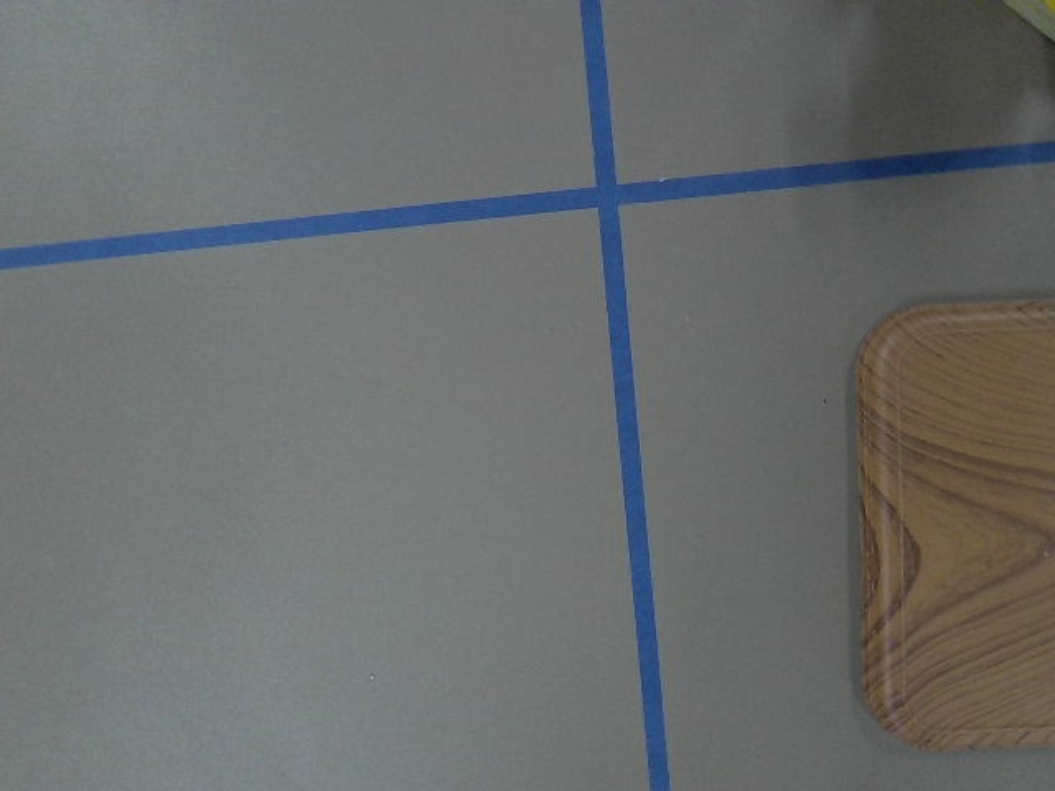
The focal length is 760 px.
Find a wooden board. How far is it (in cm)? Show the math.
Pixel: (953, 378)
Edge pixels: (956, 305), (956, 747)
Apparent span = 747 - 305 = 442 px
Physical span ≈ 22.0 cm
Distance = focal length * physical span / apparent span = 760 * 22.0 / 442 = 37.8 cm
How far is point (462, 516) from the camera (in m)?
0.398
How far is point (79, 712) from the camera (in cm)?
41.5
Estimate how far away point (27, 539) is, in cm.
41.1
